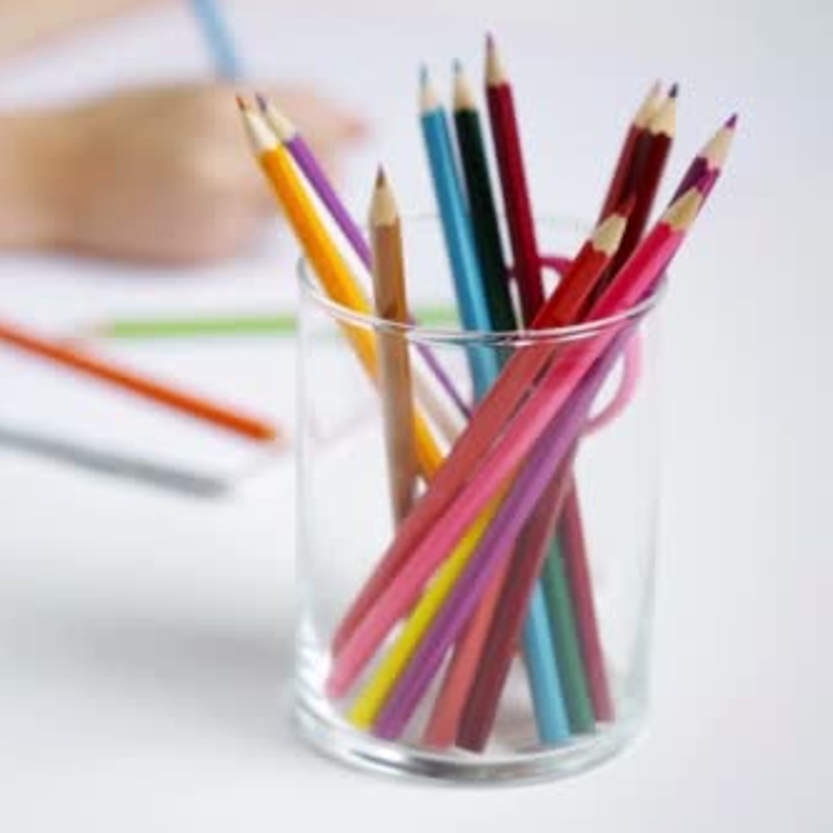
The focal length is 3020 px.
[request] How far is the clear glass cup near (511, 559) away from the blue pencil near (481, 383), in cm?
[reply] 4.3
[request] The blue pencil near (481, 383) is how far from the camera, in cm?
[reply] 72.7
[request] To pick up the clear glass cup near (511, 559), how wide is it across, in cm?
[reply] 8.7
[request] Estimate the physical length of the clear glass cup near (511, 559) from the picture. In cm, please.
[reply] 13.8
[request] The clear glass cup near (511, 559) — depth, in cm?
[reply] 72.1
